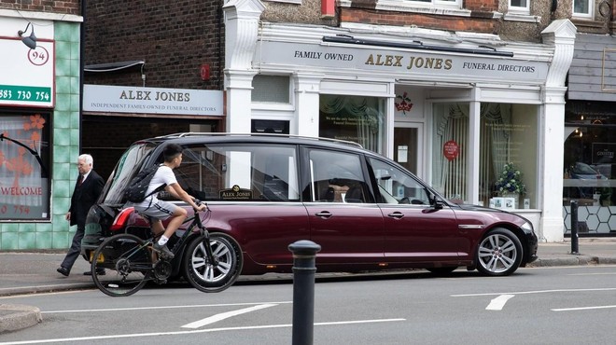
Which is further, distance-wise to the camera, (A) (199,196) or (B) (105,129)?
(B) (105,129)

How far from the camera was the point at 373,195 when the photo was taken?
1539 centimetres

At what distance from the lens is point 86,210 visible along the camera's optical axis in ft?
50.1

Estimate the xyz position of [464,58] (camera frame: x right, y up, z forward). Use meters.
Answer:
(3.01, 2.20, 22.64)

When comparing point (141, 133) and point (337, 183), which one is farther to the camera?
point (141, 133)

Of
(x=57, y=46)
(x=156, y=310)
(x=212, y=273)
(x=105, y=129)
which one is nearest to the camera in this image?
(x=156, y=310)

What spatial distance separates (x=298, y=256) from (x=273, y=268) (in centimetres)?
717

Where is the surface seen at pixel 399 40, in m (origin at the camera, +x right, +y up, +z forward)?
(1.69, 2.45, 21.84)

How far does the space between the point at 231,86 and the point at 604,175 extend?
8891mm

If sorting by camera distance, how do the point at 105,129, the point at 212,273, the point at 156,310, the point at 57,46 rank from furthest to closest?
the point at 105,129 → the point at 57,46 → the point at 212,273 → the point at 156,310

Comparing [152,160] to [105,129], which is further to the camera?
[105,129]

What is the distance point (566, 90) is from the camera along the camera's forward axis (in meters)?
23.9

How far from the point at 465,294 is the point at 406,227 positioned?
2.23 meters

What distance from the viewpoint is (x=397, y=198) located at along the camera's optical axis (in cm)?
1555

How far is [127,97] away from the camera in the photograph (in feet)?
63.7

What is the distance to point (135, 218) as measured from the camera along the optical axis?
13.8m

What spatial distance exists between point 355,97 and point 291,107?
1.68 metres

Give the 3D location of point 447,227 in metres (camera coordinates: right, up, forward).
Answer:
(1.86, -0.73, 15.62)

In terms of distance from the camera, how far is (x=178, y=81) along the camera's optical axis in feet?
70.3

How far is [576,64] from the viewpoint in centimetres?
2391

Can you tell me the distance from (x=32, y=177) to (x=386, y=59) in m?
6.92

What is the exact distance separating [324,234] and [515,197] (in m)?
10.1

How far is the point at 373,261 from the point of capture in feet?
49.7
